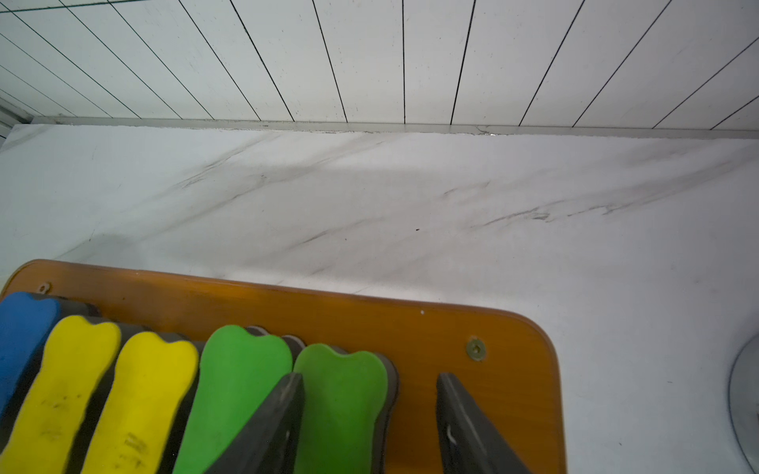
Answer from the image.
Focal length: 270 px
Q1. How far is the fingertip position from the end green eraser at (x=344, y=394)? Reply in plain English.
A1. The straight-line distance between the gripper tips and the end green eraser at (x=344, y=394) is 0.4 inches.

